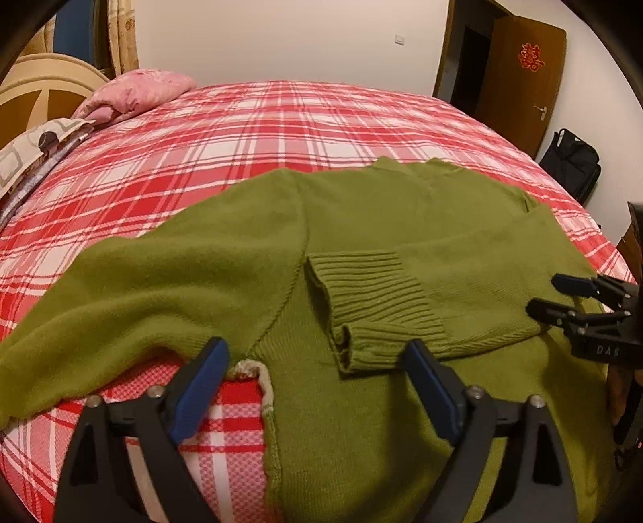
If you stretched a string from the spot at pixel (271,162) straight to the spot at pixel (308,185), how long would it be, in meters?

Approx. 0.076 meters.

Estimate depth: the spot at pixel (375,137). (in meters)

Approx. 0.355 meters.

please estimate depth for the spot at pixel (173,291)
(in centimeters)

Approx. 12.0 centimeters.

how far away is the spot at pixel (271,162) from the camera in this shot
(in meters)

Approx. 0.257 meters.

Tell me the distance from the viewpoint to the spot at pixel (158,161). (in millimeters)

Approx. 257 millimeters.

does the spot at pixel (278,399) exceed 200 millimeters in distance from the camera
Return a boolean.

False

